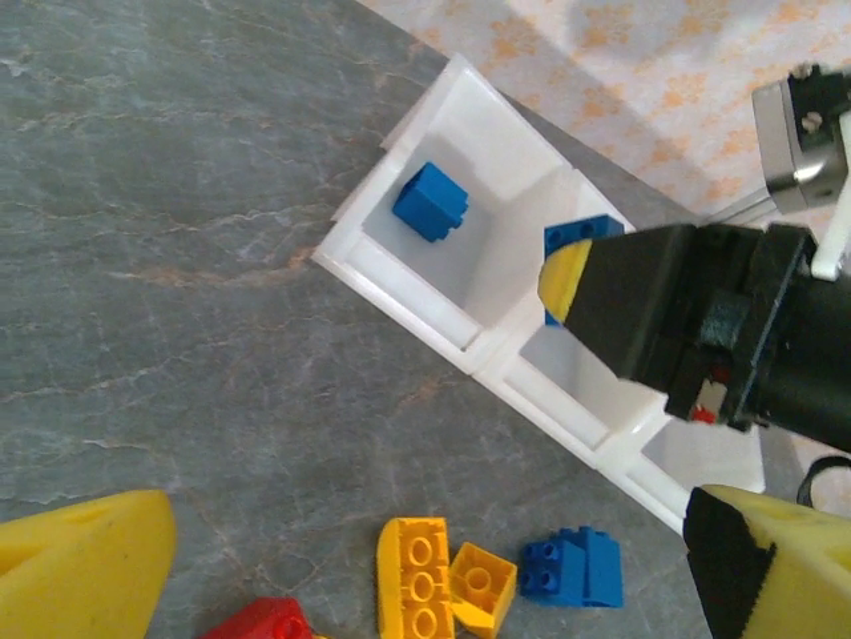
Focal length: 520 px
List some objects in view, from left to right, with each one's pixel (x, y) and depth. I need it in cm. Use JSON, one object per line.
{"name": "yellow toy block", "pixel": [414, 587], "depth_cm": 25.2}
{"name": "blue toy block", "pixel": [431, 204], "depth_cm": 35.5}
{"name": "white plastic bin", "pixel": [471, 296], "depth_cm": 37.5}
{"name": "yellow toy block", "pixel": [483, 583], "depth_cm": 28.3}
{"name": "blue toy block", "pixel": [551, 573], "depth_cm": 30.0}
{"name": "blue toy block", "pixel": [603, 585], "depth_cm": 31.4}

